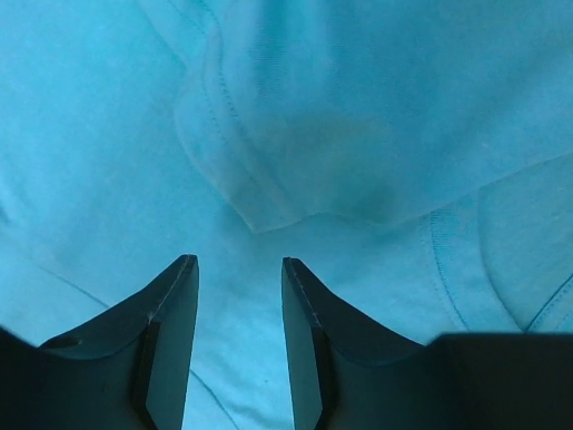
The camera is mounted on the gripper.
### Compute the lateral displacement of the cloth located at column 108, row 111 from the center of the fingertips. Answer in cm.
5.0 centimetres left.

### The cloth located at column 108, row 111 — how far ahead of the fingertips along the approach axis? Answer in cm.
Around 5.5 centimetres.

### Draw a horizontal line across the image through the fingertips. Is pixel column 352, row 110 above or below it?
Above.

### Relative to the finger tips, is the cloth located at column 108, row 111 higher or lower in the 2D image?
Higher.

